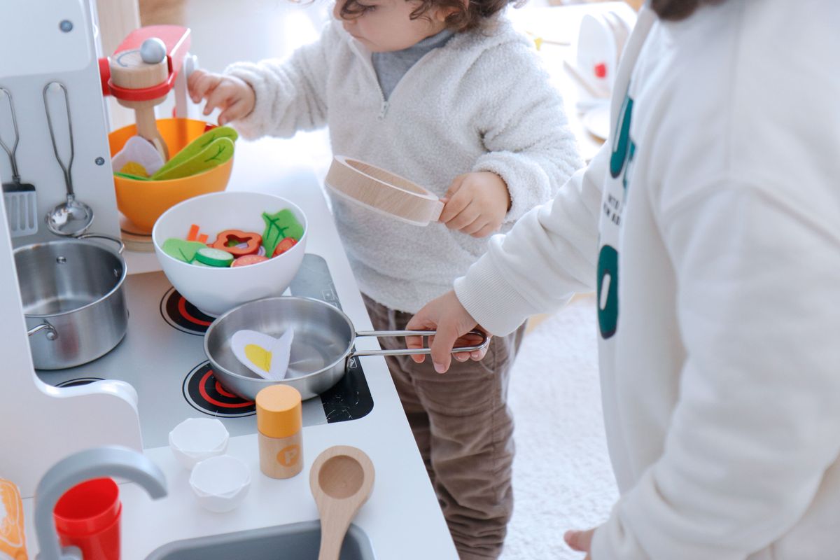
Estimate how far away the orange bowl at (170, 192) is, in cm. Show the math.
Endpoints: (110, 150), (235, 150)
Real span ≈ 15.7 cm
Span in pixels = 235 - 110 = 125 px
Focal length ≈ 820 px
Distance from the camera = focal length × real span / span in pixels = 820 × 15.7 / 125 = 103.0 cm
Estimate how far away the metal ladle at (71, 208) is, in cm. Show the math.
Endpoints: (63, 82), (67, 237)
Real span ≈ 17.9 cm
Span in pixels = √((67 - 63)² + (237 - 82)²) = 155 px
Distance from the camera = focal length × real span / span in pixels = 820 × 17.9 / 155 = 94.7 cm
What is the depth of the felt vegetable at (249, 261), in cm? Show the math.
Endpoints: (230, 264), (268, 259)
Real span ≈ 4.3 cm
Span in pixels = √((268 - 230)² + (264 - 259)²) = 38 px
Distance from the camera = focal length × real span / span in pixels = 820 × 4.3 / 38 = 92.8 cm
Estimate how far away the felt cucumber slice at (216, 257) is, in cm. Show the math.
Endpoints: (195, 254), (233, 261)
Real span ≈ 4.4 cm
Span in pixels = √((233 - 195)² + (261 - 254)²) = 39 px
Distance from the camera = focal length × real span / span in pixels = 820 × 4.4 / 39 = 92.5 cm
